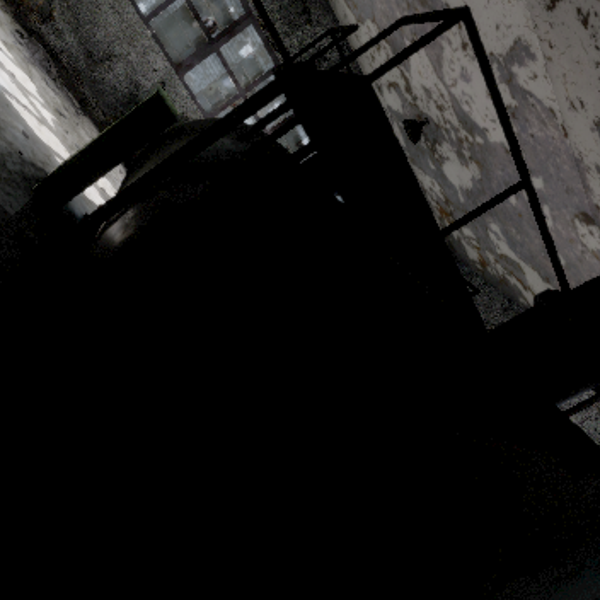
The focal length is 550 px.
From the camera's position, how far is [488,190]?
12244 mm

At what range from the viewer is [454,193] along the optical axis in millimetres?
14567

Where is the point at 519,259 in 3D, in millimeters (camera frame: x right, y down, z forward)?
(4775, -787, 12886)

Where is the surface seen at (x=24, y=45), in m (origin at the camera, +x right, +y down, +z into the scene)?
(-6.53, -5.90, 12.92)

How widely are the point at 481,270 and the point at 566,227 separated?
642 centimetres

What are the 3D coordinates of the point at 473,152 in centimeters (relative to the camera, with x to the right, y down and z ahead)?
(340, -288, 1186)

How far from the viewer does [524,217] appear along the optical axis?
37.0 ft

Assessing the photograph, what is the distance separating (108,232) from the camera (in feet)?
16.5

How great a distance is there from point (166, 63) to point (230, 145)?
969cm

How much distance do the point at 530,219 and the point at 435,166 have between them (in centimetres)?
426

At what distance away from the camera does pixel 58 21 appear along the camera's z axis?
14.1 meters

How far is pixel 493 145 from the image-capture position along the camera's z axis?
10.8 metres

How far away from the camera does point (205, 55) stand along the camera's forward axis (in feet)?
49.8

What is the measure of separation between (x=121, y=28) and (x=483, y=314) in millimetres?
12046

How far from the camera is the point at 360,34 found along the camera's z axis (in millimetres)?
14401

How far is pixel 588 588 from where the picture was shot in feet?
7.46
